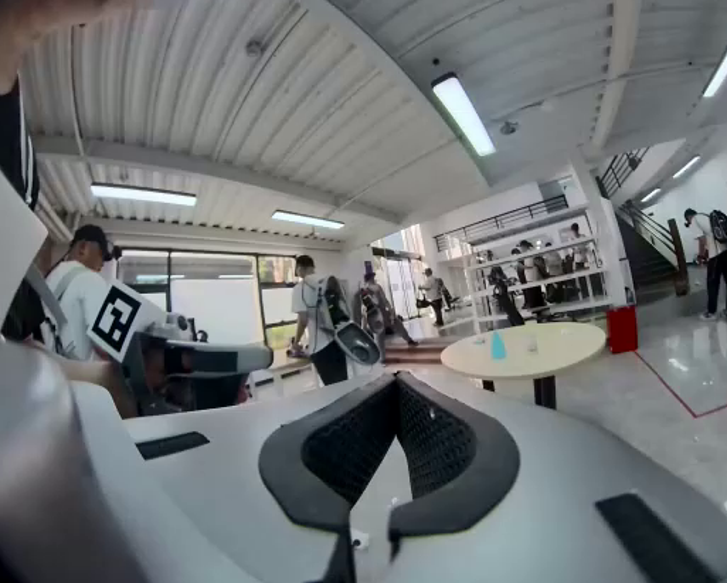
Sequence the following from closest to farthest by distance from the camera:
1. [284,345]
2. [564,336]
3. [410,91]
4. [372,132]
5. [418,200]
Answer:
[564,336] → [410,91] → [372,132] → [418,200] → [284,345]

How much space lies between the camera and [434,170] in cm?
268.8

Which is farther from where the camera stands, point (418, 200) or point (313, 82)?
point (418, 200)

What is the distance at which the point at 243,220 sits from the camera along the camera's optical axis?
3494 millimetres

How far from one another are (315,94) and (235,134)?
0.88 m

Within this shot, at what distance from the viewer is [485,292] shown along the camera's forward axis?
281.4 cm

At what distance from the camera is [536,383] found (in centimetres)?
117.7

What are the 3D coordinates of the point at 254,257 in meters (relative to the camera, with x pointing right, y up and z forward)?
(-2.298, 0.675, 4.282)

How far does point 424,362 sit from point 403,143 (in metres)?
3.33

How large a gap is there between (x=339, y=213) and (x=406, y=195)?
4.151 feet

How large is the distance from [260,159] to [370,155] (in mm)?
1281

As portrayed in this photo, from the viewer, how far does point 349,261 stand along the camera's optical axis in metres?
5.74

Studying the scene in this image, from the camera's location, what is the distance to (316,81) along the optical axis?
123.0cm

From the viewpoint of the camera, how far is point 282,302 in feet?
15.39

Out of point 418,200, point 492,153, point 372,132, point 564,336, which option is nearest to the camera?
point 564,336

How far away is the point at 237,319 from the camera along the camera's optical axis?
4015 millimetres

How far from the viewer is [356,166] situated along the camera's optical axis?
8.111 feet

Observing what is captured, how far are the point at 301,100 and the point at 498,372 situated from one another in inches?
92.43

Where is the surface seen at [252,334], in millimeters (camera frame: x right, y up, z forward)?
(-2245, -876, 4180)

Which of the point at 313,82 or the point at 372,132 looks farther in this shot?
the point at 372,132

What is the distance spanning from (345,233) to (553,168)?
173.30 inches

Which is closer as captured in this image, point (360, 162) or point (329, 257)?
point (360, 162)

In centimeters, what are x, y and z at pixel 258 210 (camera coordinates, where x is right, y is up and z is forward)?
(-175.9, 129.0, 326.0)
